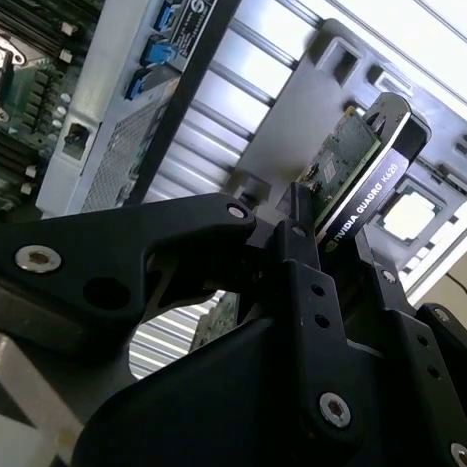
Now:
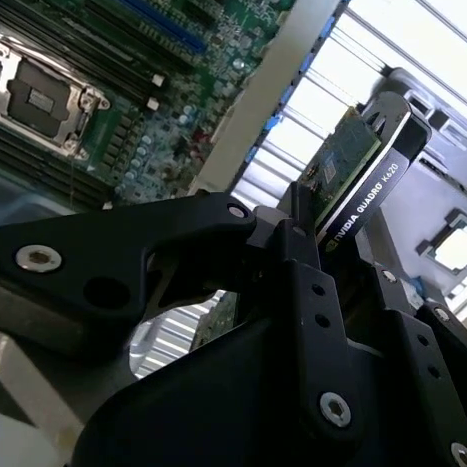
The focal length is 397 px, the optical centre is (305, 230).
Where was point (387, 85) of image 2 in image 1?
[320, 37]
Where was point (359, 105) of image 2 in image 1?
[293, 61]
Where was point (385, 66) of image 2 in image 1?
[318, 18]
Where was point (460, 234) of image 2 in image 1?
[408, 201]
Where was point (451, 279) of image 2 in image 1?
[404, 251]
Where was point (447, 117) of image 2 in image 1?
[382, 70]
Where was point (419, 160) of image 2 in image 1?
hidden
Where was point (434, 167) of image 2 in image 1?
hidden
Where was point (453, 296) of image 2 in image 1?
[409, 270]
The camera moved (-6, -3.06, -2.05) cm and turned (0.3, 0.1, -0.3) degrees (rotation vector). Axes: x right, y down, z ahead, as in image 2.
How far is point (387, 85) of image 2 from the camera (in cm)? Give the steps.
In image 1: (320, 37)
Lens distortion: small
Without the rotation = (320, 37) rotated by (-0.3, -0.1, 0.3) degrees = (320, 40)
Disparity in x = 320 - 387 = -67 px
Pixels from centre = 320 - 305 = 15 px
Depth = (focal length × move right - pixels from centre × move ahead) / disparity = (397 × (-6) - 15 × (-2.05)) / (-67) = (-2382 - (-30.75)) / (-67) = -2351.25 / (-67) = 35.1 cm
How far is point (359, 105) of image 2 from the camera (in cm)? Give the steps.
In image 1: (293, 61)
Lens distortion: small
Without the rotation = (293, 61) rotated by (-0.3, -0.1, 0.3) degrees = (293, 63)
Disparity in x = 293 - 359 = -66 px
Pixels from centre = 293 - 305 = -12 px
Depth = (focal length × move right - pixels from centre × move ahead) / disparity = (397 × (-6) - (-12) × (-2.05)) / (-66) = (-2382 - 24.6) / (-66) = -2406.6 / (-66) = 36.5 cm
